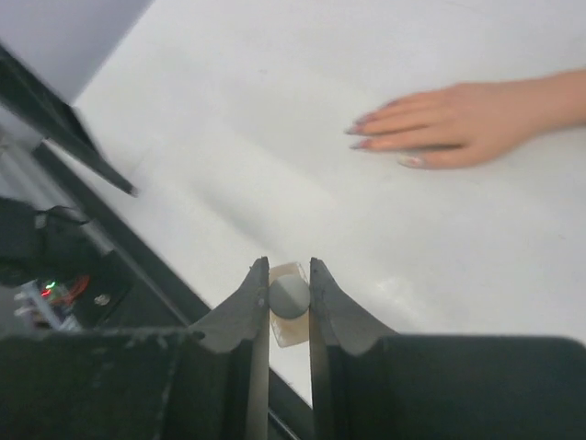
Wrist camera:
Point <410, 68> and point <496, 331>: distance?
(A) 288 millimeters (B) 94 millimeters (C) 164 millimeters (D) 53 millimeters
=> A
Point <505, 408> or point <455, 241>: which one is farther away from the camera?
(A) point <505, 408> (B) point <455, 241>
=> B
How much further from the camera does point <410, 68> appear to be than point <414, 283>?
(A) 180 millimeters (B) 40 millimeters (C) 109 millimeters (D) 66 millimeters
=> D
What is the range offset of point <155, 147> behind point <496, 331>?
(A) 123 millimeters (B) 521 millimeters (C) 322 millimeters (D) 199 millimeters
=> D
From this vantage point, how far off is point <65, 238>?
(A) 448 millimeters (B) 274 millimeters
=> A
Work out how far point <455, 241> is from point <414, 283>.
(A) 56 millimeters (B) 121 millimeters
=> A
